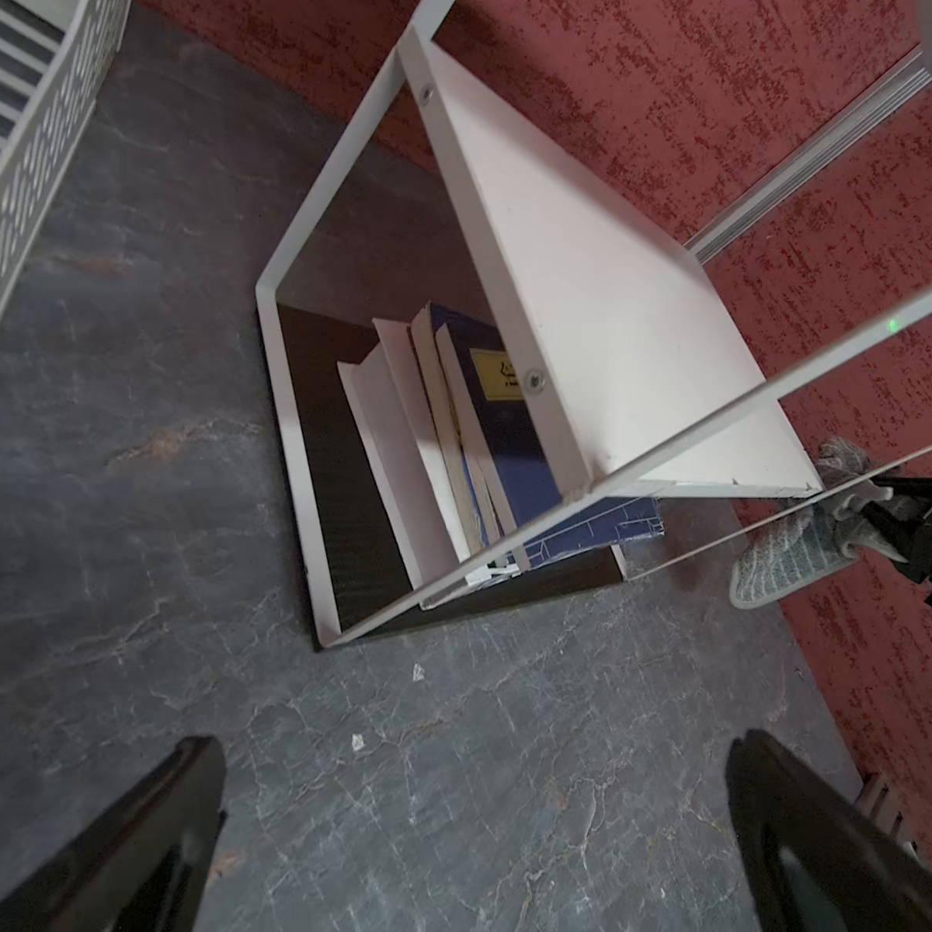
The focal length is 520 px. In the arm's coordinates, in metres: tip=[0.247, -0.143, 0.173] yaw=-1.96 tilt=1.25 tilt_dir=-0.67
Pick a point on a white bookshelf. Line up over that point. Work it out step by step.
White bookshelf: pixel (615, 322)
Spot straight below the gripper: (187, 838)
Error right in the image ≈ 0.066 m
Error up in the image ≈ 0.162 m
Image right, in the arm's axes = (cos(yaw), sin(yaw)) = (cos(-1.96), sin(-1.96)) = (-0.379, -0.925)
Image up, in the arm's axes = (-sin(yaw), cos(yaw)) = (0.925, -0.379)
Move = error right × image right + error up × image up = 0.066 × (-0.379, -0.925) + 0.162 × (0.925, -0.379) = (0.125, -0.122) m
New position = tip + move = (0.247, -0.143) + (0.125, -0.122) = (0.372, -0.265) m
Distance to move = √(0.125² + (-0.122)²) = 0.175 m
Already lined up (within 0.02 m)? 0.175 ≥ 0.02, so no
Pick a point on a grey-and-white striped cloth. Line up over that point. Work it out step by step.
Grey-and-white striped cloth: pixel (777, 560)
Spot straight below the gripper: (187, 838)
Error right in the image ≈ 0.390 m
Error up in the image ≈ 0.202 m
Image right, in the arm's axes = (cos(yaw), sin(yaw)) = (cos(-1.96), sin(-1.96)) = (-0.379, -0.925)
Image up, in the arm's axes = (-sin(yaw), cos(yaw)) = (0.925, -0.379)
Move = error right × image right + error up × image up = 0.390 × (-0.379, -0.925) + 0.202 × (0.925, -0.379) = (0.039, -0.437) m
New position = tip + move = (0.247, -0.143) + (0.039, -0.437) = (0.286, -0.580) m
Distance to move = √(0.039² + (-0.437)²) = 0.439 m
Already lined up (within 0.02 m)? 0.439 ≥ 0.02, so no
